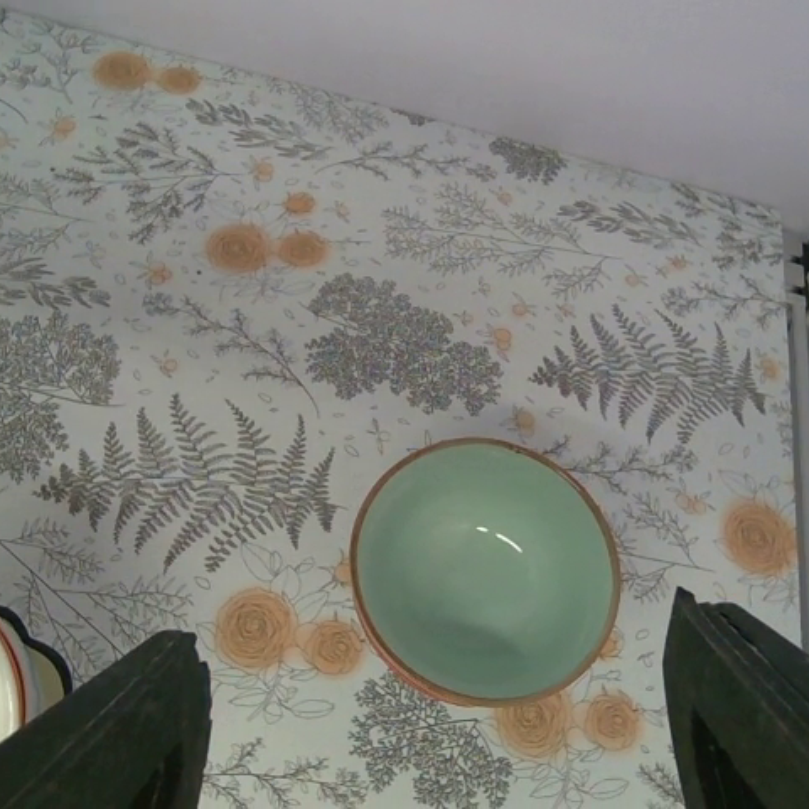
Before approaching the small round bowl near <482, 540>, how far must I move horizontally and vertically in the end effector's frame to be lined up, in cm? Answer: Right by 2.4 cm / down by 14.3 cm.
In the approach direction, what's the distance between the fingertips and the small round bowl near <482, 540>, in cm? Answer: Roughly 22.9 cm.
